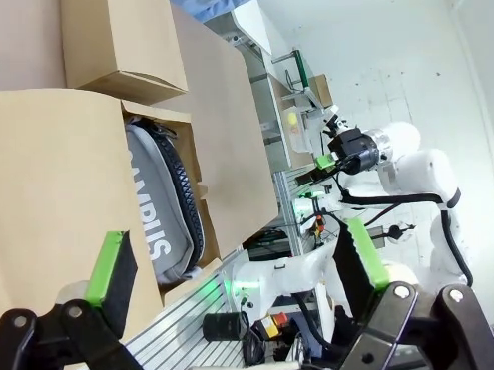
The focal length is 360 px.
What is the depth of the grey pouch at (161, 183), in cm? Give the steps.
Actual span ≈ 20.9 cm
Opposite edges: (145, 119), (185, 278)
Span in pixels = √((185 − 145)² + (278 − 119)²) = 164 px
Distance from the camera = focal length × actual span / span in pixels = 360 × 20.9 / 164 = 45.9 cm
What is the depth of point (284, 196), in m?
2.070
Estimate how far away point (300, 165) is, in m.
2.250
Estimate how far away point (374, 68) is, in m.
3.131
